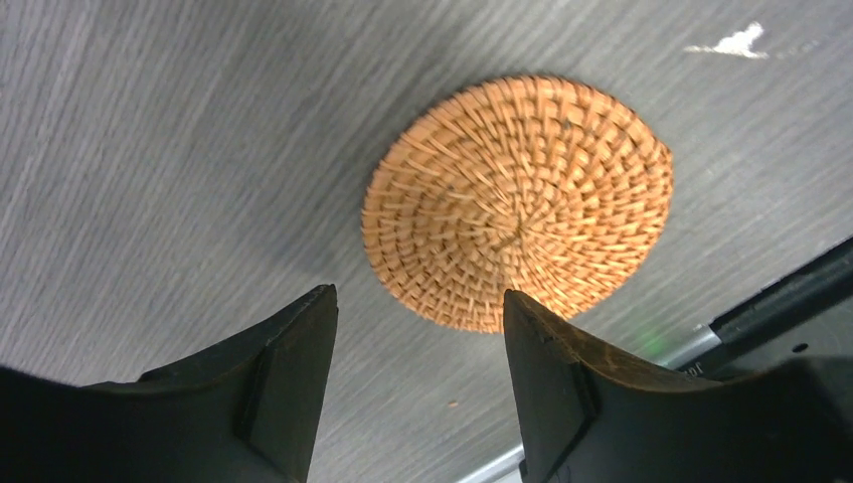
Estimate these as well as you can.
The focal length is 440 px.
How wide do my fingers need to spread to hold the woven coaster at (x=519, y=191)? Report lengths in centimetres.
9.4 centimetres

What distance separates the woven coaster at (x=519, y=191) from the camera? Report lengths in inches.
5.3 inches

